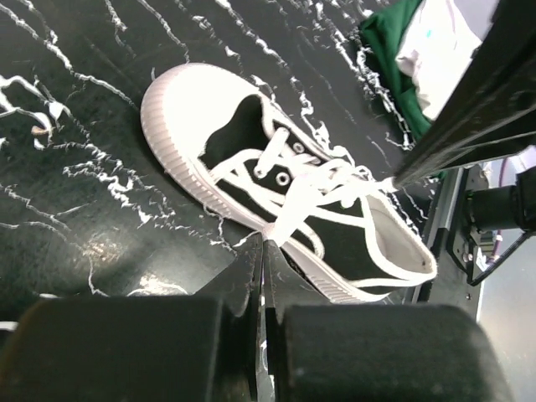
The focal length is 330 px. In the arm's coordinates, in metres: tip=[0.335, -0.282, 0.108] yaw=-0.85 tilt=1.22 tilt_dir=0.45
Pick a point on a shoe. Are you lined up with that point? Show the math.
Shoe: at (216, 134)
Going straight down, the gripper lands at: (183, 260)
Error right in the picture ≈ -0.001 m
Error up in the picture ≈ 0.077 m
Picture right, in the arm's axes = (cos(yaw), sin(yaw)) = (cos(-0.85), sin(-0.85)) = (0.660, -0.751)
Picture up, in the arm's axes = (-sin(yaw), cos(yaw)) = (0.751, 0.660)
Move = error right × picture right + error up × picture up = -0.001 × (0.660, -0.751) + 0.077 × (0.751, 0.660) = (0.057, 0.052) m
Goal = tip + move = (0.335, -0.282) + (0.057, 0.052) = (0.392, -0.230) m
Distance to move = √(0.057² + 0.052²) = 0.077 m
Lined up (within 0.02 m)? 0.077 ≥ 0.02, so no
